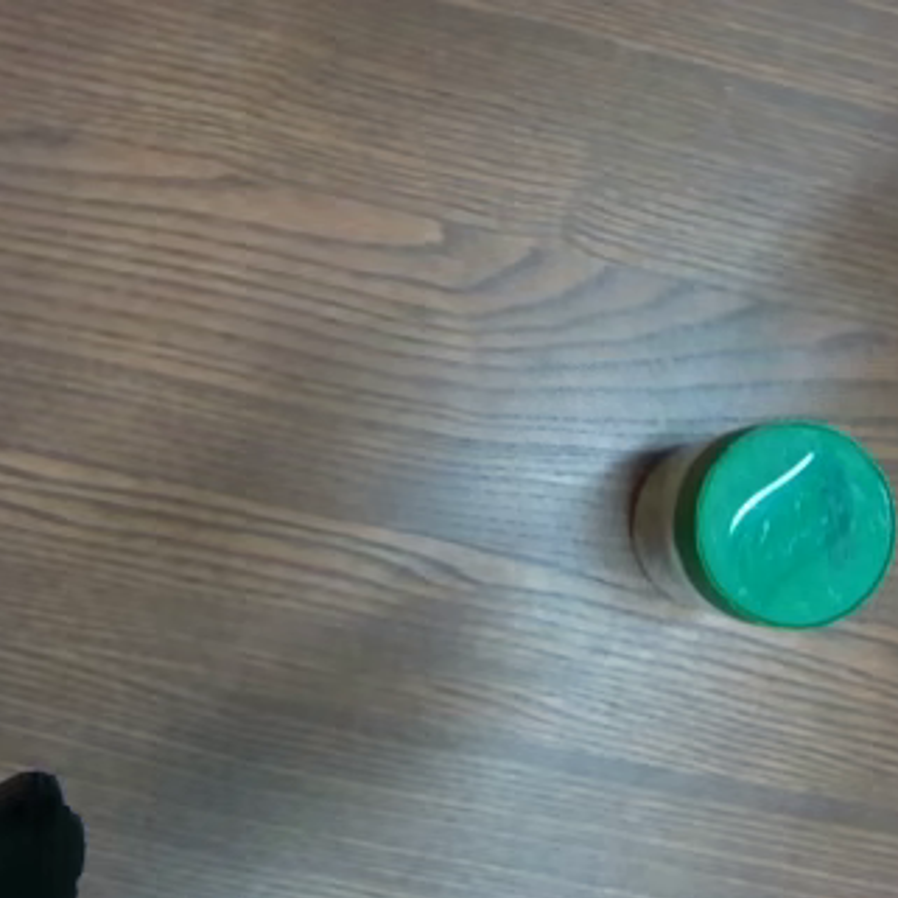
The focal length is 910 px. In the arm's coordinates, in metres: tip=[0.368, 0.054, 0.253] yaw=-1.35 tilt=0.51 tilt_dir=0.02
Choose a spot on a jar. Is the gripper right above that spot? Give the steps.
Jar: at (767, 502)
Where the gripper would land: (440, 621)
Offset right in the picture ≈ 0.097 m
Offset up in the picture ≈ 0.044 m
Picture right, in the arm's axes = (cos(yaw), sin(yaw)) = (cos(-1.35), sin(-1.35)) = (0.219, -0.976)
Picture up, in the arm's axes = (-sin(yaw), cos(yaw)) = (0.976, 0.219)
Move = offset right · picture right + offset up · picture up = 0.097 · (0.219, -0.976) + 0.044 · (0.976, 0.219) = (0.064, -0.085) m
Target = tip + move = (0.368, 0.054) + (0.064, -0.085) = (0.432, -0.031) m
Distance to move = √(0.064² + (-0.085)²) = 0.106 m
Lined up (within 0.02 m)? 0.106 ≥ 0.02, so no
